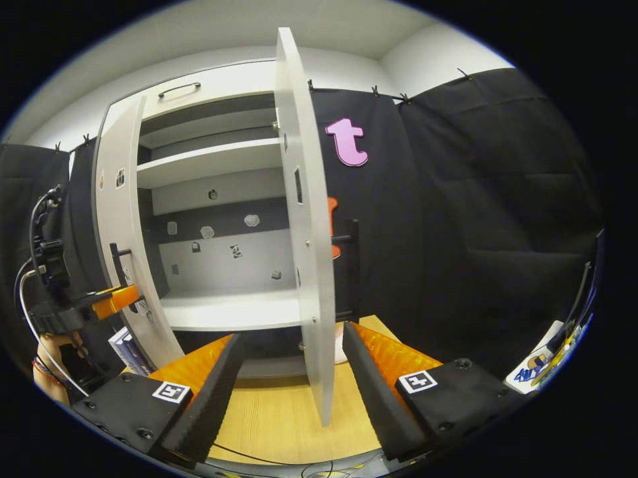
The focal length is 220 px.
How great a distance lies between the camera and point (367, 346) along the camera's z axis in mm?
114

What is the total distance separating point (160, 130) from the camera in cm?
45.7

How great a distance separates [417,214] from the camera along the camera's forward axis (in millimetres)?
1135

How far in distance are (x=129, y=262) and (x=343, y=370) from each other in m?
0.82

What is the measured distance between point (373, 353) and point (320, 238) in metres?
0.12

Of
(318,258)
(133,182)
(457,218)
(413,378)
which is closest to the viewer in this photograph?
(413,378)

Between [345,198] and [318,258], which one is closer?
[318,258]

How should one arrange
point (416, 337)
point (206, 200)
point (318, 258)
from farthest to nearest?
point (416, 337) > point (206, 200) > point (318, 258)

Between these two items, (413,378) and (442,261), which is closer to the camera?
(413,378)

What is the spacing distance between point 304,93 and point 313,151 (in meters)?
0.08

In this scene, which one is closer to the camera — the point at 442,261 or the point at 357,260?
the point at 357,260

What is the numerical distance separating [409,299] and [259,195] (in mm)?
1097

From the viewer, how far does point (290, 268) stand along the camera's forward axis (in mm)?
841

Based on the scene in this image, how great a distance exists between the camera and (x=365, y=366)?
9.2 cm

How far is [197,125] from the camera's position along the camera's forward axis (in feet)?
1.73

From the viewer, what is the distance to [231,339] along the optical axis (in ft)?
0.41

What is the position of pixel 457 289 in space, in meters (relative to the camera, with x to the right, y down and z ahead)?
(0.795, 0.305, 0.985)

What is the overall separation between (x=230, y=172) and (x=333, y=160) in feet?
1.74

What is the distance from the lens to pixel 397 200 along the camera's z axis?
3.617ft

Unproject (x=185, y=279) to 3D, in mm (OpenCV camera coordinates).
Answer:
(-553, 196, 749)

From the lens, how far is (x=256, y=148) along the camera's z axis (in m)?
0.45

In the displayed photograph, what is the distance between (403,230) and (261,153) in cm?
89.9

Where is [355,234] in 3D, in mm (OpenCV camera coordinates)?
(40, -5, 227)
